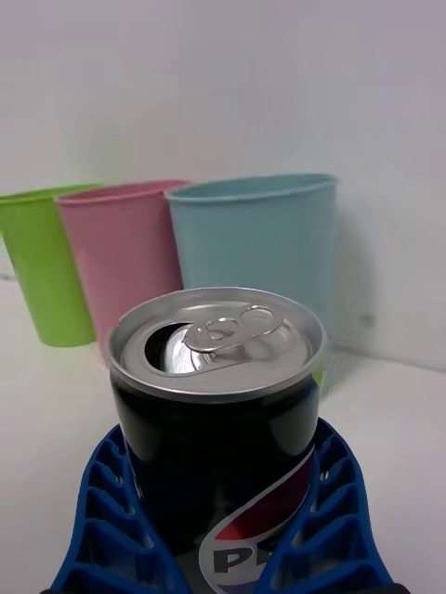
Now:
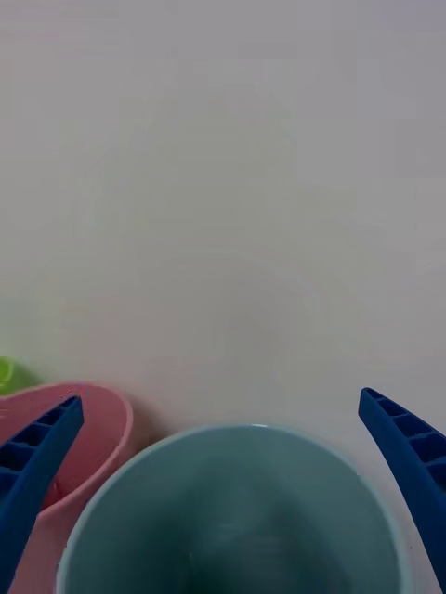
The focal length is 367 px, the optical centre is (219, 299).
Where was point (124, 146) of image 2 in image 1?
out of view
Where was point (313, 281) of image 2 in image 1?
[306, 68]
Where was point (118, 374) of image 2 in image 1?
[178, 172]
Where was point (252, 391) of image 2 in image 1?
[268, 159]
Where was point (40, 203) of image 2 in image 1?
[132, 47]
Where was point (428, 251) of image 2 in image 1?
[371, 32]
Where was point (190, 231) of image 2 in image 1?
[233, 48]
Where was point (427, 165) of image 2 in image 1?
out of view
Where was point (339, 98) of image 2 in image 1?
out of view
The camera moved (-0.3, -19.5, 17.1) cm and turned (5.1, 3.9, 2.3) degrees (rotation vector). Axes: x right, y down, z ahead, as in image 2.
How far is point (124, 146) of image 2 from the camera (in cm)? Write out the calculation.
Same point in image 1: out of view, so can't triangulate
Depth by eye ≈ 25.4 cm
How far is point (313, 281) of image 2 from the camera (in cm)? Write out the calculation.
Same point in image 1: (306, 68)
Lens distortion: too large to triangulate
Depth by eye ≈ 22.3 cm
